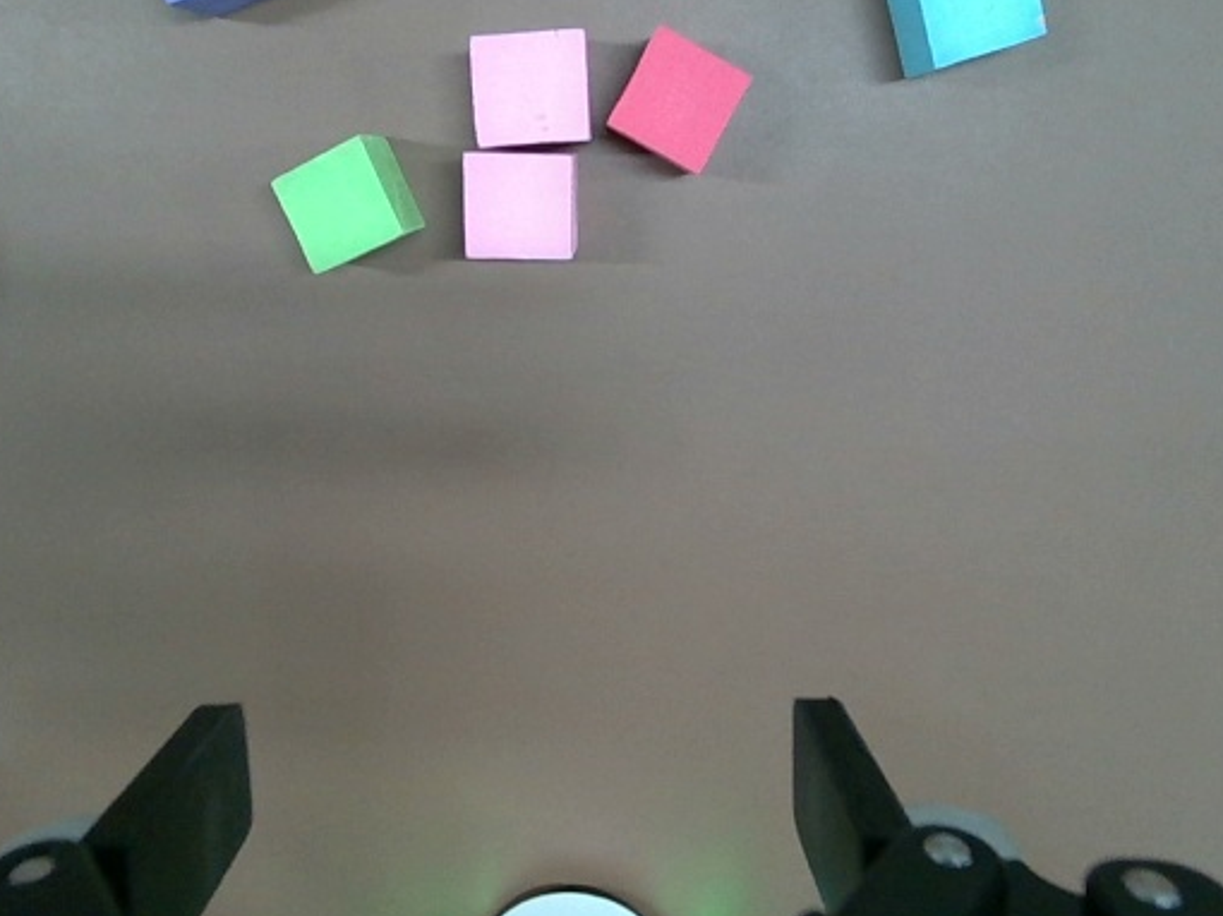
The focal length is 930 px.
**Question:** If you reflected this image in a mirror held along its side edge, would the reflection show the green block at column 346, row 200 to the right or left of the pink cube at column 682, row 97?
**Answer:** Right

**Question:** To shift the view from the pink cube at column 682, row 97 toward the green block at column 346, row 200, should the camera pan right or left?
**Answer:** Left

